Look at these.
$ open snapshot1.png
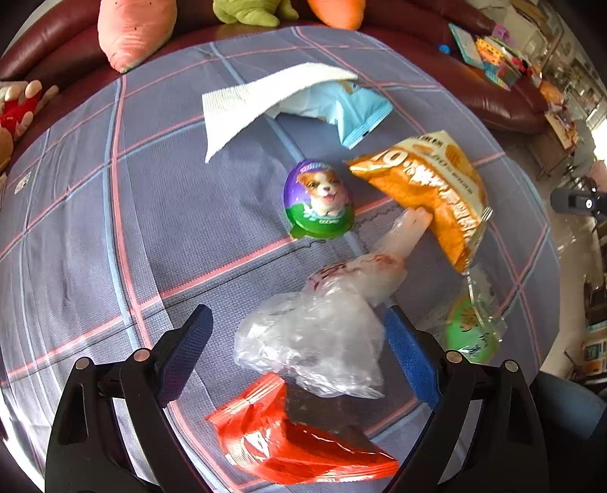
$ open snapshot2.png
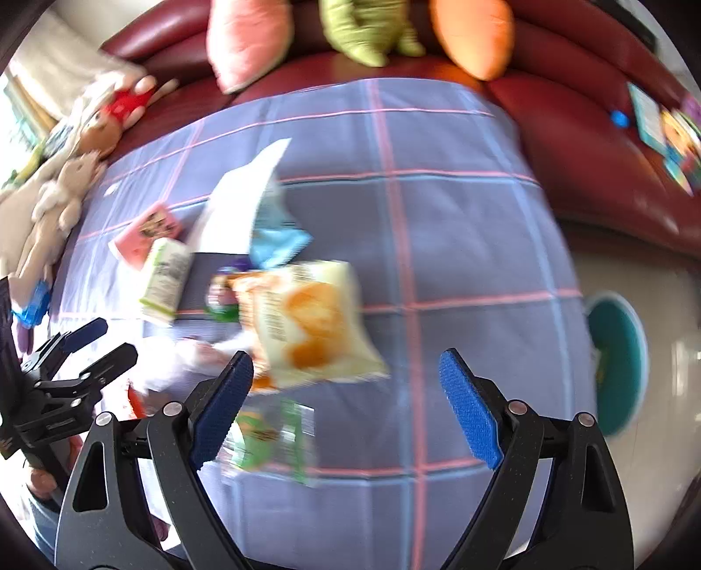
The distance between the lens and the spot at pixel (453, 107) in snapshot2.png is 35.0 cm.
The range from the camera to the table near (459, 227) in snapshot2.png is 26.5 cm.
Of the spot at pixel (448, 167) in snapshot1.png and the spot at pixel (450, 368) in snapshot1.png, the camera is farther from the spot at pixel (448, 167) in snapshot1.png.
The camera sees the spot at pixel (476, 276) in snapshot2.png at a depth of 24.4 cm.
